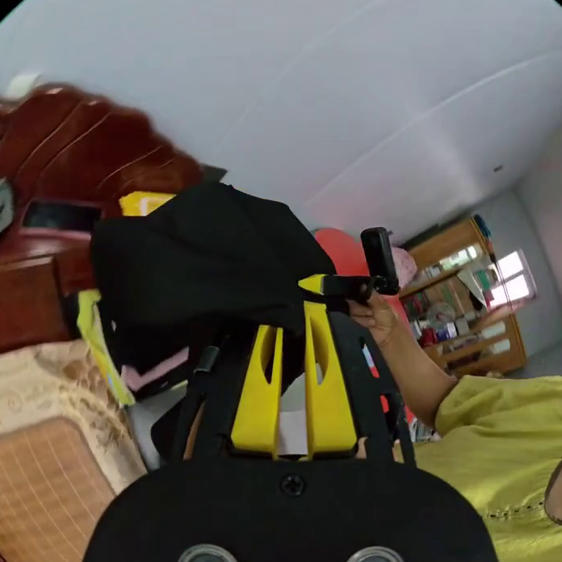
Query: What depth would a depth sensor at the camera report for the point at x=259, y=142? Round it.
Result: 77 centimetres
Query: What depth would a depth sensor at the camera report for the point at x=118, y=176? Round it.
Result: 55 centimetres
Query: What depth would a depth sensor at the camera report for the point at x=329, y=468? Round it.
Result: 4 centimetres
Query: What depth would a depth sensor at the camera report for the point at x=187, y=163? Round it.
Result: 71 centimetres
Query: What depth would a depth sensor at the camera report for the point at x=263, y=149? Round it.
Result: 81 centimetres
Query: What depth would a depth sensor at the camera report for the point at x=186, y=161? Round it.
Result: 71 centimetres
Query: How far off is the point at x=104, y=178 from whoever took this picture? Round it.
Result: 52 centimetres
